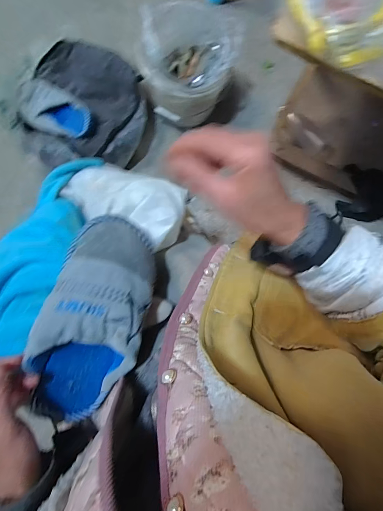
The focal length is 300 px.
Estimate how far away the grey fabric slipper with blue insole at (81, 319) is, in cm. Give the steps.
Edge pixels: (135, 226), (41, 415)
Actual size ≈ 24.3 cm
Size in pixels = sqrt((135 - 41)^2 + (415 - 226)^2) = 211 px
Depth = focal length * actual size / size in pixels = 300 * 24.3 / 211 = 34.5 cm
